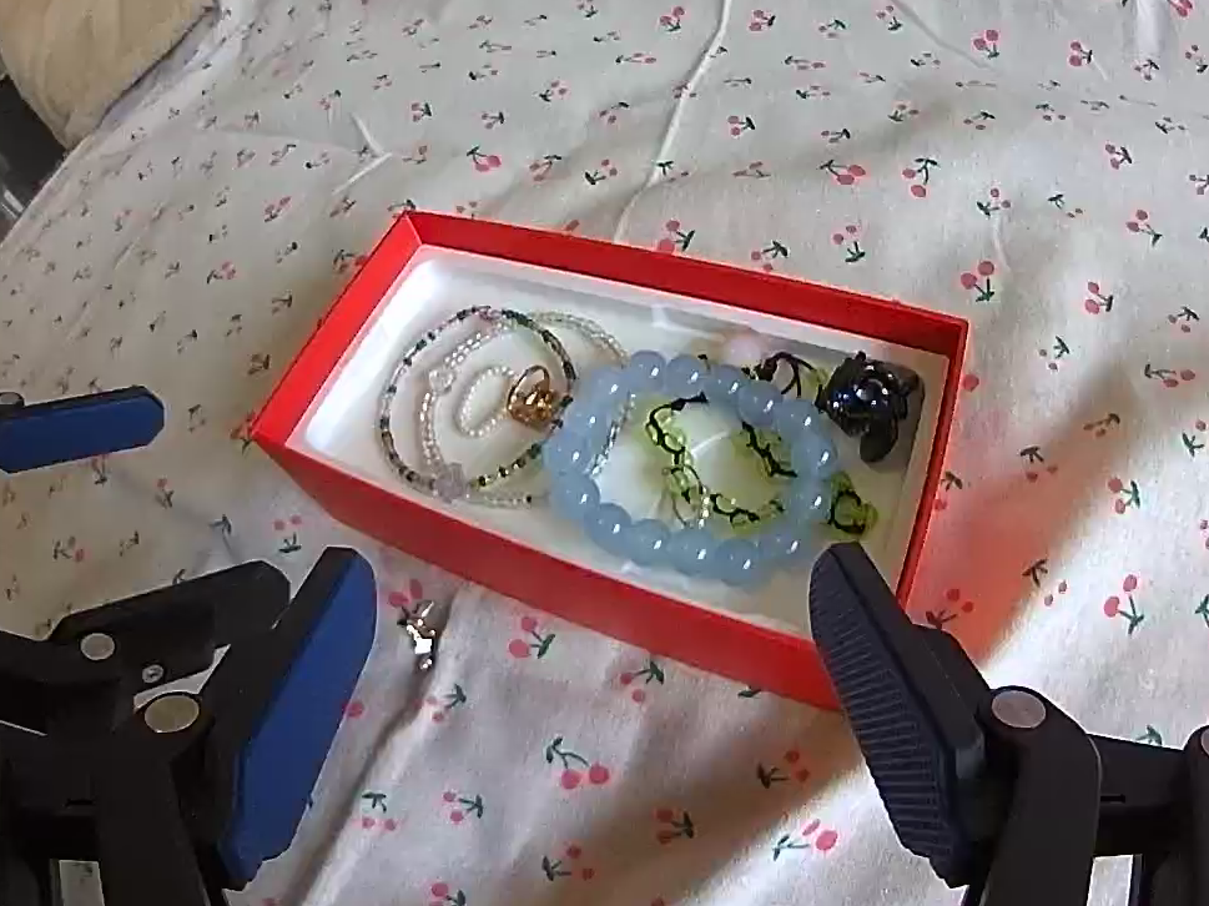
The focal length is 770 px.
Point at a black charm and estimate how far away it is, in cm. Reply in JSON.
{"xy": [865, 396], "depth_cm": 18.0}
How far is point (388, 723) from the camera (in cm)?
20.8
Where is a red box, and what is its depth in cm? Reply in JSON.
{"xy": [650, 610], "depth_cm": 16.6}
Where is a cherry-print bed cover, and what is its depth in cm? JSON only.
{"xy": [990, 159], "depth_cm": 25.6}
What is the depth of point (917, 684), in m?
0.08
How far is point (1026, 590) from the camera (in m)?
0.17
